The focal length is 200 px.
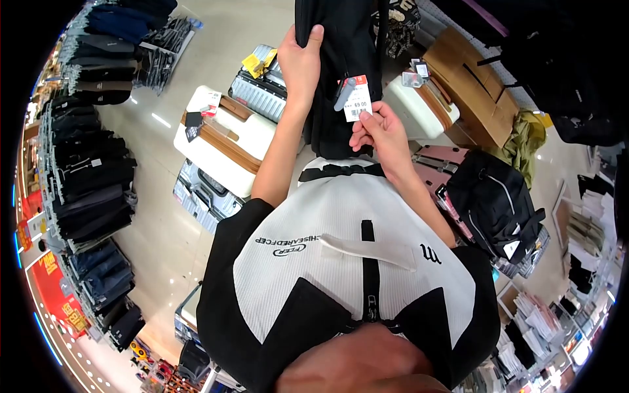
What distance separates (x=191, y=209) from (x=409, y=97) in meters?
1.244

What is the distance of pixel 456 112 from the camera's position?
0.795 m

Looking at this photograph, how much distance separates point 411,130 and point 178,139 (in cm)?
119.0

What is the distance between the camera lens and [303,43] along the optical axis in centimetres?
21.9

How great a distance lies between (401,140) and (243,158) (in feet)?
2.022

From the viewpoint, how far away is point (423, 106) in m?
0.800

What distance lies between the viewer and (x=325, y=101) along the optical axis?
30.0cm

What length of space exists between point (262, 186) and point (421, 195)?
262 mm

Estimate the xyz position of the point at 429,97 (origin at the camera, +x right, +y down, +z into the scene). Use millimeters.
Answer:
(518, -505, 784)

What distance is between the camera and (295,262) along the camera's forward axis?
0.212m

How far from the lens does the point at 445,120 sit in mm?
808

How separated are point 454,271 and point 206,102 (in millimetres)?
931

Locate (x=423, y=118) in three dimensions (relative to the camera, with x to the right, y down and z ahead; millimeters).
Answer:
(488, -397, 824)

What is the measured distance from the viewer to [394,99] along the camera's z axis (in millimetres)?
883

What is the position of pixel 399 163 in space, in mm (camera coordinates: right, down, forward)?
(114, -56, 282)

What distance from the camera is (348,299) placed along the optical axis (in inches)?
6.65

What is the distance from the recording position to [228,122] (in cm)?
67.3
